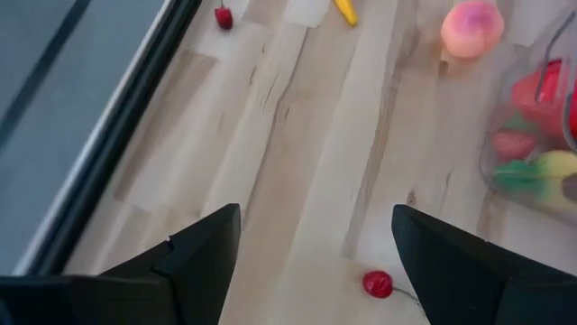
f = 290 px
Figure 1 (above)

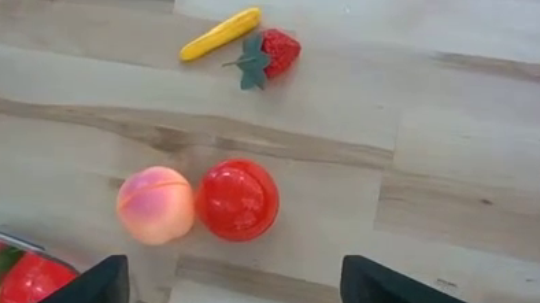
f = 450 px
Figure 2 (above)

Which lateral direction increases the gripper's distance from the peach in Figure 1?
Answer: Left
